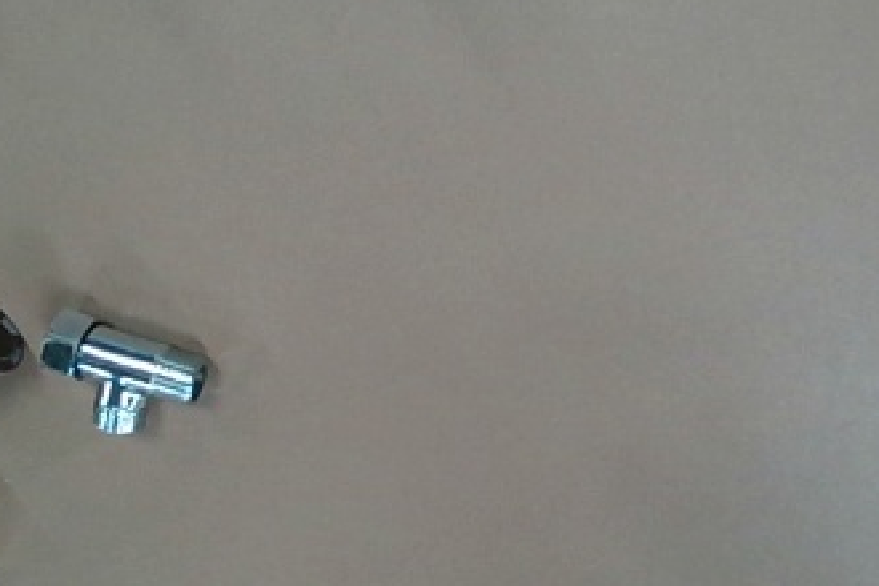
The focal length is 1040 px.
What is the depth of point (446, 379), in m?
0.394
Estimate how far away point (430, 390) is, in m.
0.395
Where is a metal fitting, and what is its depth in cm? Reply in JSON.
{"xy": [131, 368], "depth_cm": 38.7}
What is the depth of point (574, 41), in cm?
35.8
